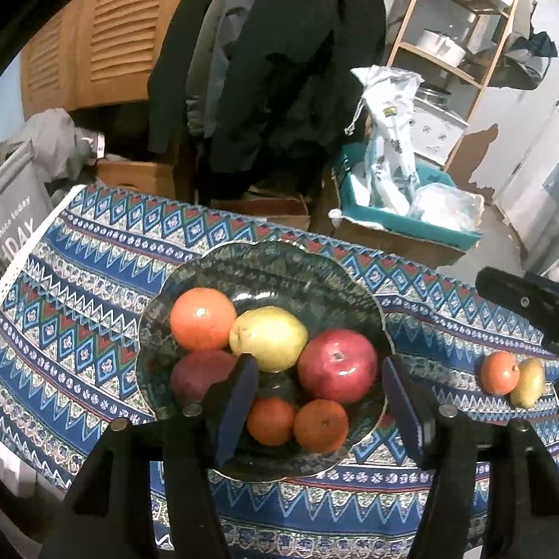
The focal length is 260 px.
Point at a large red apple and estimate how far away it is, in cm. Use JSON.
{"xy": [337, 366], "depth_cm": 21.0}
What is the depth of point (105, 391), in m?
0.19
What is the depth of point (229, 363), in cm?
20.2
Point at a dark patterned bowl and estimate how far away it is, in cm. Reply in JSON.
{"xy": [277, 254], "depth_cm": 30.7}
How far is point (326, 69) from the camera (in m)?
0.39
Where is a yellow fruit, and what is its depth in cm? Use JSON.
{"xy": [526, 382], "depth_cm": 27.8}
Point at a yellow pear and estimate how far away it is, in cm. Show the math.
Position in the image: (268, 338)
Opposite edges: (236, 317), (298, 356)
Apparent span = sqrt((298 - 236)^2 + (356 - 317)^2) = 73 px
Real span ≈ 6.4 cm
Distance from the camera = focal length * real span / apparent span = 260 * 6.4 / 73 = 22.8 cm
